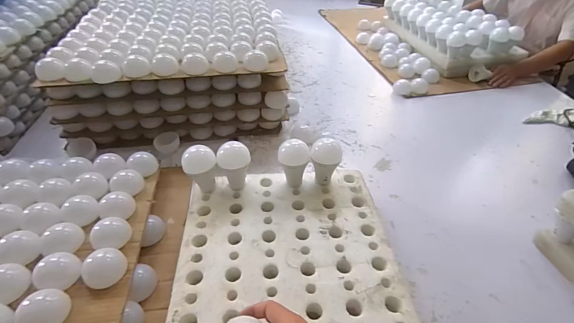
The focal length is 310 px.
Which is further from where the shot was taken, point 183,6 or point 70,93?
point 183,6

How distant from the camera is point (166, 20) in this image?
1.049 metres

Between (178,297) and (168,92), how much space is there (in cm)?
55.1

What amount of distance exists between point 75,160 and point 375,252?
68.4cm

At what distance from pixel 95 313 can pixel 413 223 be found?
623 mm

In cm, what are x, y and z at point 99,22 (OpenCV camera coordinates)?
(-60.1, -44.5, 102.0)

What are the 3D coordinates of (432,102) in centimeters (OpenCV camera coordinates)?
(53.6, -21.8, 113.9)

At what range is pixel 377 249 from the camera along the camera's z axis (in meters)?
0.558

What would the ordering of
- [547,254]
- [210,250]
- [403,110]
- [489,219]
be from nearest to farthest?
[210,250], [547,254], [489,219], [403,110]

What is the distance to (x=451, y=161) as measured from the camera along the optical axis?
0.872 m

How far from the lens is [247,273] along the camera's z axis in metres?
0.517

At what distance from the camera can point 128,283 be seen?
1.760 feet

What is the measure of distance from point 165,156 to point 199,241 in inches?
14.28

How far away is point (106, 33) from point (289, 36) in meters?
0.881

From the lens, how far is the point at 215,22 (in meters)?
1.035

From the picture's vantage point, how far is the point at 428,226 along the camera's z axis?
68.8 cm

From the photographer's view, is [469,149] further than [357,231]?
Yes

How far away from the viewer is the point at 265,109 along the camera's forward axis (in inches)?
35.64

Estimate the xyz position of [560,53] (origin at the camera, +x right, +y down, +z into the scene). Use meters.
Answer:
(1.152, -0.456, 1.291)

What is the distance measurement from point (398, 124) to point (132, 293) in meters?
0.857

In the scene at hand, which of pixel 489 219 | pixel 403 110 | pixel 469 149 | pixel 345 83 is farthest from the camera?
pixel 345 83

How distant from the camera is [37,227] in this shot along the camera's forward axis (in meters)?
0.604

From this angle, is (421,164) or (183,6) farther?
(183,6)
